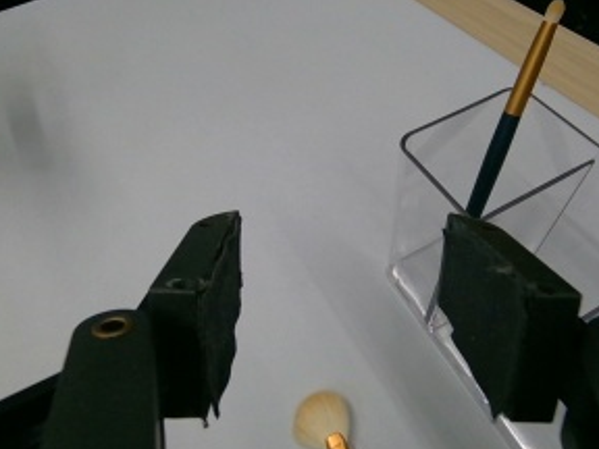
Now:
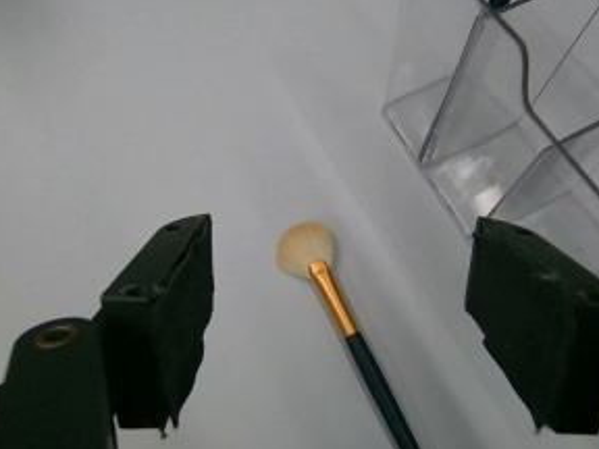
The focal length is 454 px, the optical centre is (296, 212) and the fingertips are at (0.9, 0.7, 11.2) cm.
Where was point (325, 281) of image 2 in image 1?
out of view
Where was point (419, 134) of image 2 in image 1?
[425, 293]
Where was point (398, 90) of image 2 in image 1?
[401, 250]
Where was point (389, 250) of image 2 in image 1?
[405, 419]
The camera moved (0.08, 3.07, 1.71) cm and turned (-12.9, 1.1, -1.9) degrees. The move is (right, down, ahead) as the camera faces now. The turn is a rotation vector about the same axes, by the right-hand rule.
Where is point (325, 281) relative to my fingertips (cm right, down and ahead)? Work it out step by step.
Match in image 1: out of view, so can't triangulate
Depth by eye ≈ 19.9 cm
Right of the camera = (x − centre x) × depth / focal length = (325 − 296) × 19.9 / 454 = 1.3 cm
Down from the camera = (y − centre y) × depth / focal length = (281 − 212) × 19.9 / 454 = 3.0 cm
From the fingertips = (right, down, depth) − fingertips = (1.3, 3.0, 19.9) − (0.9, 0.7, 11.2) = (0.4, 2.3, 8.7) cm
Would the fingertips close on that exact spot? no
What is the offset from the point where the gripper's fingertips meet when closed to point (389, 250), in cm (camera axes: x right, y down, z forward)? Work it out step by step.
Match in image 1: (405, 419)
Lens distortion: small
With the camera's turn undone = (405, 419) rotated by (12.9, -1.1, 1.9) degrees = (384, 308)
Parallax in y = 308 − 250 = 58 px
Pixels from centre = 308 − 212 = 96 px
Depth = (focal length × move down − pixels from centre × move ahead) / parallax = (454 × 3.07 − 96 × 1.71) / 58 = (1393.78 − 164.16) / 58 = 1229.62 / 58 = 21.2 cm
Right of the camera = (x − centre x) × depth / focal length = (389 − 296) × 21.2 / 454 = 4.3 cm
Down from the camera = (y − centre y) × depth / focal length = (250 − 212) × 21.2 / 454 = 1.8 cm
From the fingertips = (right, down, depth) − fingertips = (4.3, 1.8, 21.2) − (0.9, 0.7, 11.2) = (3.4, 1.1, 10.0) cm
Would the fingertips close on that exact spot? no
